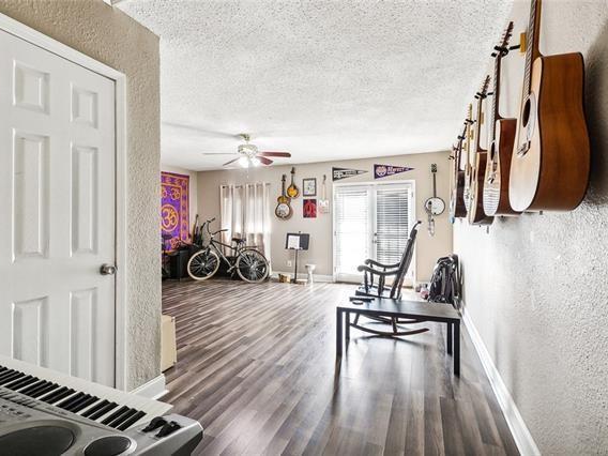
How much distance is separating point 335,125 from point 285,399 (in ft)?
10.5

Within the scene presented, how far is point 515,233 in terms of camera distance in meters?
1.79

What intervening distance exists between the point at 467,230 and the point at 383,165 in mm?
2588

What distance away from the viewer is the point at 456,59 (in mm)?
2526

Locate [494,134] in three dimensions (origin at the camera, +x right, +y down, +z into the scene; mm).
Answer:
(952, -471, 1681)

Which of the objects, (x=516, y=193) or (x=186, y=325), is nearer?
(x=516, y=193)

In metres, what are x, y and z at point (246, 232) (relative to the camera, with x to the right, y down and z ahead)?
(-1.25, 0.10, 7.01)

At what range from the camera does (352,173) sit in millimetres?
6293

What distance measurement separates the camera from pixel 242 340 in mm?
3041

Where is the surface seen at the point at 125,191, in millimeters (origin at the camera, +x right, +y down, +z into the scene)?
(-1034, -214, 1848)

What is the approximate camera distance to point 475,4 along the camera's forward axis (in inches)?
76.0

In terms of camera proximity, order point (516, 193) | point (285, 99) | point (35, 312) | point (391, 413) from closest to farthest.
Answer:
point (516, 193) < point (35, 312) < point (391, 413) < point (285, 99)

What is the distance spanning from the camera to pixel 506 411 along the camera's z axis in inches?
74.3

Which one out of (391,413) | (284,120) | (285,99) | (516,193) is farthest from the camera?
(284,120)

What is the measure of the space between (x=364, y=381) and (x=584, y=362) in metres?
1.49

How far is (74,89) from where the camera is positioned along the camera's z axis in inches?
63.0

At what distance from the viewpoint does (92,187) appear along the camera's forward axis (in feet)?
5.54

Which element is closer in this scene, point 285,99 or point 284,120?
point 285,99

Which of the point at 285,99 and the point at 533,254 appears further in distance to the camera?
the point at 285,99

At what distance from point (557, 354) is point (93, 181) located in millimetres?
2226

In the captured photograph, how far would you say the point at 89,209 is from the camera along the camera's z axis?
1.67 metres

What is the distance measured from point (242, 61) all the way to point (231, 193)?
4.77 m

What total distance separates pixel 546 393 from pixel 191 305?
3.95 m
